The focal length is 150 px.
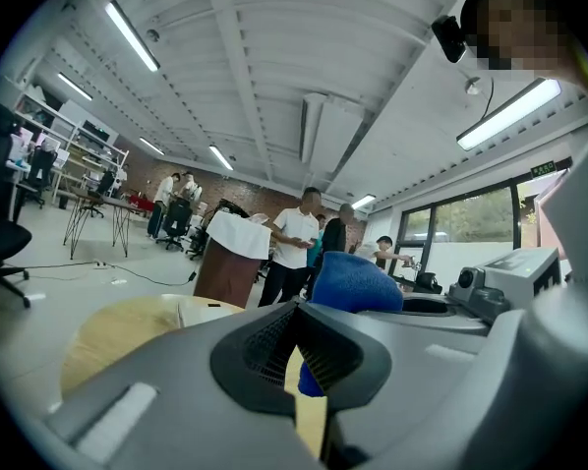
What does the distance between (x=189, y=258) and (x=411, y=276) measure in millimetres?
4613

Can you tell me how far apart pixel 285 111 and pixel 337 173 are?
1.709 m

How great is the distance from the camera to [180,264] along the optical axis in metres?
2.305

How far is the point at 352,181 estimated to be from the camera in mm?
3370

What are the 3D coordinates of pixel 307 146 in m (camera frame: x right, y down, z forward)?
(0.224, -1.484, 2.268)

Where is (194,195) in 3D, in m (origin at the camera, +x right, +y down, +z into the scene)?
(-2.358, -0.935, 3.052)

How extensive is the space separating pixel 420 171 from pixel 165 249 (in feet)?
17.198

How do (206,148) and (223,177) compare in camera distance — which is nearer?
(206,148)

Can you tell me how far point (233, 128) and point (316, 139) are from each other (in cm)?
200.9

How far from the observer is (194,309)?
1.065 ft

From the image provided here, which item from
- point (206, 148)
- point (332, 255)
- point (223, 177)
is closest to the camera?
point (332, 255)

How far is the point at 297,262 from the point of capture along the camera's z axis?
57.68 inches

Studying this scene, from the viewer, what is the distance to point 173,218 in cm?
261.6

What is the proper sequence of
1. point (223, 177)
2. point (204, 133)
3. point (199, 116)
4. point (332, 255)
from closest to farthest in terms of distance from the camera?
1. point (332, 255)
2. point (199, 116)
3. point (204, 133)
4. point (223, 177)

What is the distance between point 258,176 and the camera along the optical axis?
4.579m

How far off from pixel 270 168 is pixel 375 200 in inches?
124.27

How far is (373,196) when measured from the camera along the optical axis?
290.4 centimetres

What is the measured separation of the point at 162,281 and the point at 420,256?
4375 mm

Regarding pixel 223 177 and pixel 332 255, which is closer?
pixel 332 255

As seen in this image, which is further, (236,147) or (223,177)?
(223,177)

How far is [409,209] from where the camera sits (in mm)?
3056

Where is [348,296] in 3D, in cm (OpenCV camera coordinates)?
(4.5, 5.1, 11.3)

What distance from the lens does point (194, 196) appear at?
3055 millimetres
